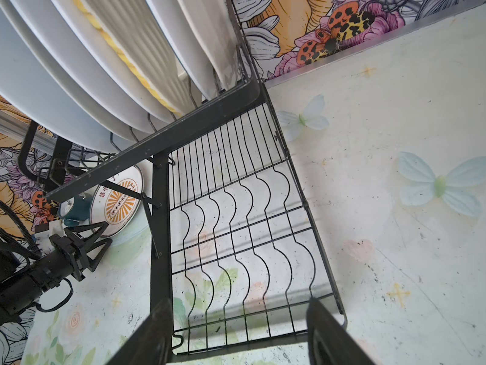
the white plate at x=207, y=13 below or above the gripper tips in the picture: above
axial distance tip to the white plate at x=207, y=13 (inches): 4
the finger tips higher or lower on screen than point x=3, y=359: higher
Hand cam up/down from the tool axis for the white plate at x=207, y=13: up
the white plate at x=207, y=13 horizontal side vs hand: left
